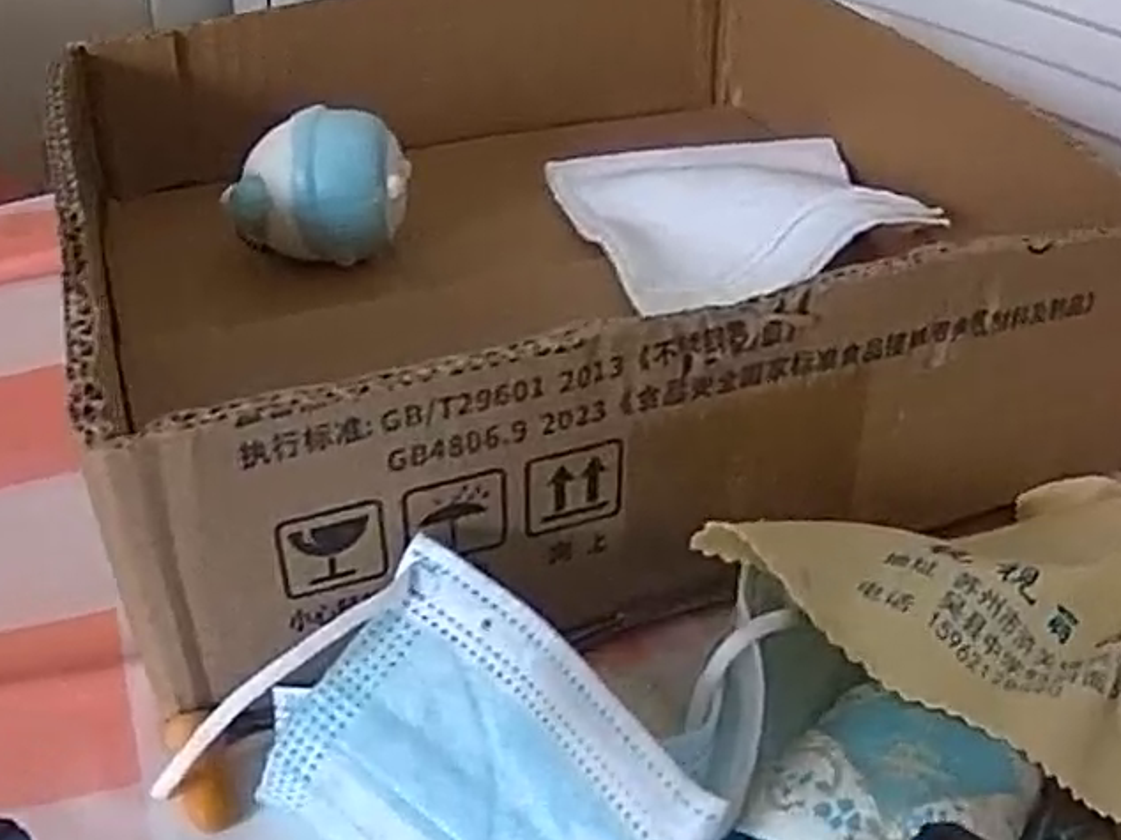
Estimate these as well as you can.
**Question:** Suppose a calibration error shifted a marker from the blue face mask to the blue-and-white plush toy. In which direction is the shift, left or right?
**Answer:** left

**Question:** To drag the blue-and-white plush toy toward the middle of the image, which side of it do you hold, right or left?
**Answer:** right

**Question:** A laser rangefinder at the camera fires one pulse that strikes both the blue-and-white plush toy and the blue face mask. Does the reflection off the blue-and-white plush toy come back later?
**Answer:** yes

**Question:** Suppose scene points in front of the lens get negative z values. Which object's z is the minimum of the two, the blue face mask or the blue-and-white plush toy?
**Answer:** the blue-and-white plush toy

